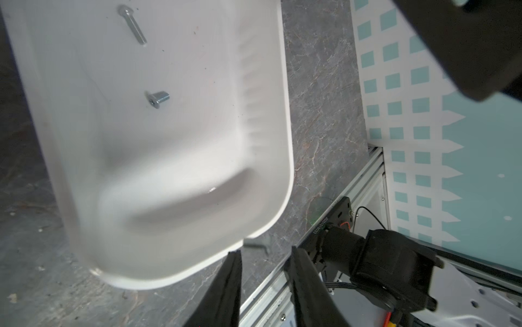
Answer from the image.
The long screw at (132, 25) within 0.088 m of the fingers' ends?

No

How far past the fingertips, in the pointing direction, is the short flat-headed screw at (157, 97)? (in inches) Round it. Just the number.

4

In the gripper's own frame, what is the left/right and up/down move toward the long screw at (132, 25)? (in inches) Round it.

4 left and 4 up

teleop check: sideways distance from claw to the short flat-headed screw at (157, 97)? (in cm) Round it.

9 left

